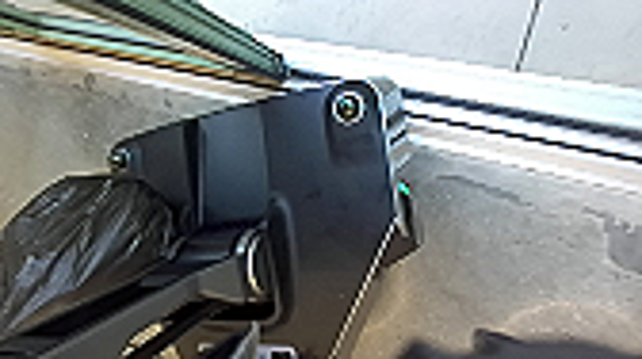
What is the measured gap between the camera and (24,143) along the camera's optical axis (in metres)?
1.229

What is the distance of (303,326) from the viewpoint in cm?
61.3

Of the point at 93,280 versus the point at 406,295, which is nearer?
the point at 93,280

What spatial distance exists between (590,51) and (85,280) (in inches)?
37.53

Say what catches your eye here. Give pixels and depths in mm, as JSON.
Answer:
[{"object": "bag", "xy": [82, 250], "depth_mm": 509}, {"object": "floor", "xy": [517, 250], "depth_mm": 738}, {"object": "pale threshold strip", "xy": [506, 135], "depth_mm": 719}]

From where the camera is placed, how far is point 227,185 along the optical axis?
70.7 centimetres

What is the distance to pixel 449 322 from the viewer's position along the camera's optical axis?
80.3 centimetres

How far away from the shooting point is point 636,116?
2.040ft

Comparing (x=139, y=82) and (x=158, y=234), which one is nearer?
(x=158, y=234)

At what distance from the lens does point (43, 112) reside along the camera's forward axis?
1.179 meters

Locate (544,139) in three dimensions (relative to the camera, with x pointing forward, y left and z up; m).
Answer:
(0.693, -0.450, 0.080)

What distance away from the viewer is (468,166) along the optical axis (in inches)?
29.82

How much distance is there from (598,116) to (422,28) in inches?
15.03

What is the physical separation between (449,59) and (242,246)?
0.576 metres

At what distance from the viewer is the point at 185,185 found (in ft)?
2.337

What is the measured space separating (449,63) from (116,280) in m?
0.743

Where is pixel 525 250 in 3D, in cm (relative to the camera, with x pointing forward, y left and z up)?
(73.3, -43.6, -15.2)

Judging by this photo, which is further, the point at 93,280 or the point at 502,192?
the point at 502,192
